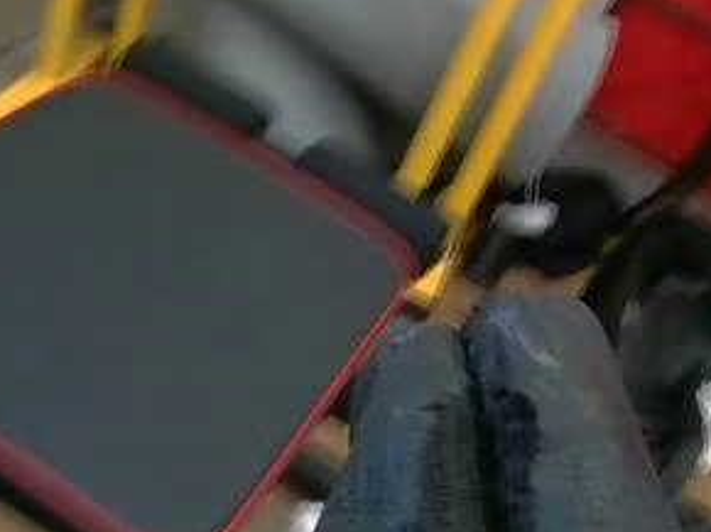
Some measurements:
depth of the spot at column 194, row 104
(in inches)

Estimated at 36 in.

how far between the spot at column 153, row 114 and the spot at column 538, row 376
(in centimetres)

84 cm

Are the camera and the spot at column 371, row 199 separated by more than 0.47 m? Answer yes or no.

yes

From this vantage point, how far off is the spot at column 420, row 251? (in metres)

It's roughly 0.87 m from the lens.

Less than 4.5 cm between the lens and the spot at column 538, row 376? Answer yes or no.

no

